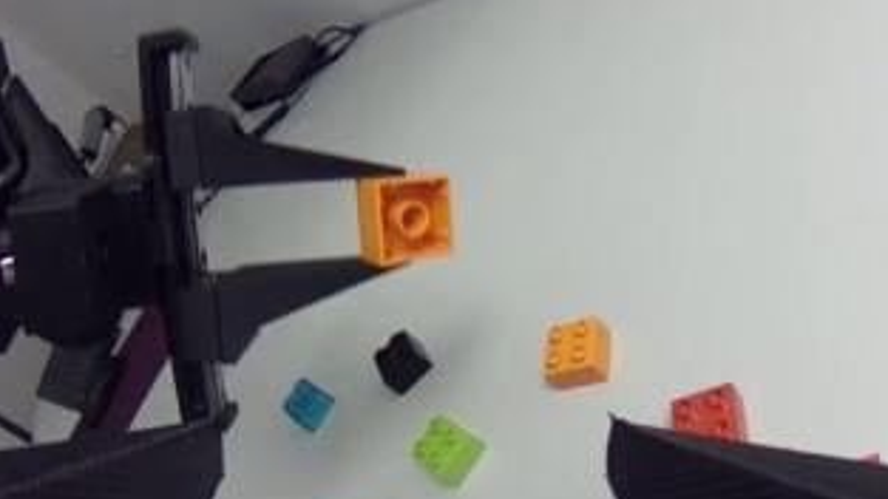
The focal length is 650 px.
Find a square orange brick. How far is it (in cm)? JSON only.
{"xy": [407, 214], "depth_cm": 24.9}
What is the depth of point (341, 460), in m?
0.447
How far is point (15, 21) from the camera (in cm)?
210.1
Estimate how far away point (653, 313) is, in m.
0.341
